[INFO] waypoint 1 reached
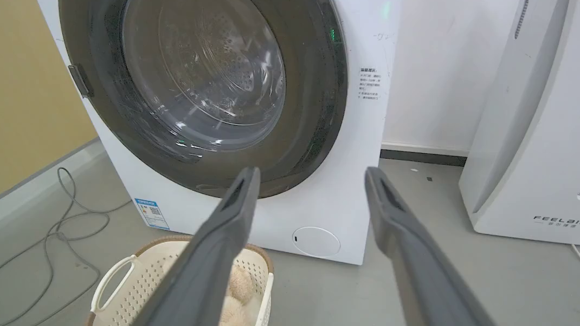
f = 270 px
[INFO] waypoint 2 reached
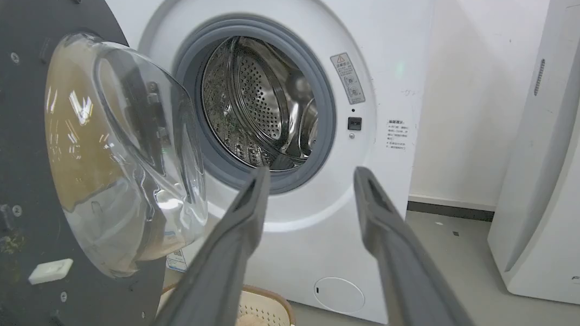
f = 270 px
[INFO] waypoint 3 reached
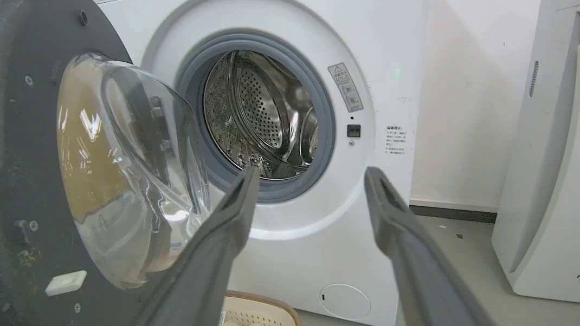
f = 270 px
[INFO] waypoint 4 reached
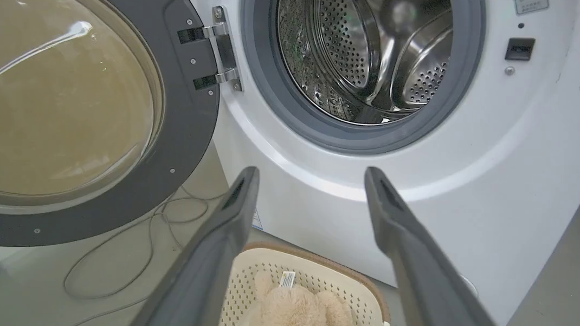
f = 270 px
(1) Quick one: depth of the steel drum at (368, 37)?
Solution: 66.9 centimetres
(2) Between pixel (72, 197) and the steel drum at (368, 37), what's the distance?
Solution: 69.7 centimetres
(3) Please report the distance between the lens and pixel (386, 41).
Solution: 64.8 centimetres
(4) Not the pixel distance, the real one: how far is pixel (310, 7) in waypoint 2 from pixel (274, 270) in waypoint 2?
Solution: 53.4 centimetres
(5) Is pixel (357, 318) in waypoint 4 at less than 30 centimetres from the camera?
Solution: no
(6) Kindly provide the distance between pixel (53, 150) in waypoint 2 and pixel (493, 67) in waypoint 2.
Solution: 95.9 centimetres
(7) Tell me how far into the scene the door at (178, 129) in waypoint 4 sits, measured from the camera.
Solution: 45.0 centimetres
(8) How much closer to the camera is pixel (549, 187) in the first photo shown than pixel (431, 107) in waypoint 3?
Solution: 28.8 centimetres
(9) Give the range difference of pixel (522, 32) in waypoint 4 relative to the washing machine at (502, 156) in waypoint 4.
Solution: -5.3 centimetres
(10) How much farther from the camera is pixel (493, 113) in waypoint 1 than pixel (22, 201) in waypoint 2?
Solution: 45.1 centimetres
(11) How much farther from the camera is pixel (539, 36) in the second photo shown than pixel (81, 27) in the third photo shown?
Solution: 39.2 centimetres
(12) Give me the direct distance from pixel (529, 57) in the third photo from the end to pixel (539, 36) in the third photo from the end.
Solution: 5.8 centimetres
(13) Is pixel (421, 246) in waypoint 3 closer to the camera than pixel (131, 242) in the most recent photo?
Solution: yes
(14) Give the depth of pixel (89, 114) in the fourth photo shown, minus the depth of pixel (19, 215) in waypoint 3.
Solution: 21.1 centimetres
